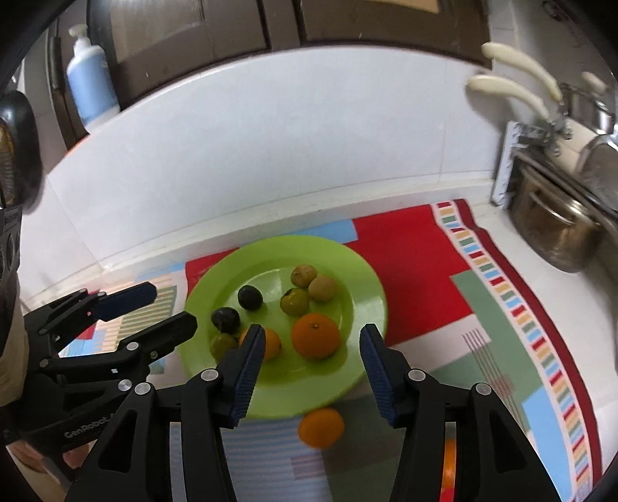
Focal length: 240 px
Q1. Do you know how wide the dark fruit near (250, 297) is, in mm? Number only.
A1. 29

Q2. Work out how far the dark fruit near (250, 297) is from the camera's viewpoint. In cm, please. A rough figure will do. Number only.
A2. 24

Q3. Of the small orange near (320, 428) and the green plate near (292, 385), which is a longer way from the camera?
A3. green plate

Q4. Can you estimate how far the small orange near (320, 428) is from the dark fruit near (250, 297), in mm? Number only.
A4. 147

